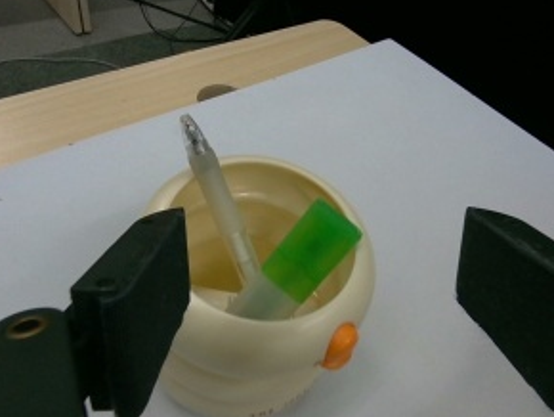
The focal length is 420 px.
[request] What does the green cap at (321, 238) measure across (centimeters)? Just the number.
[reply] 2.4
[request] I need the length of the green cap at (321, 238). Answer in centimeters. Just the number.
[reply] 3.9
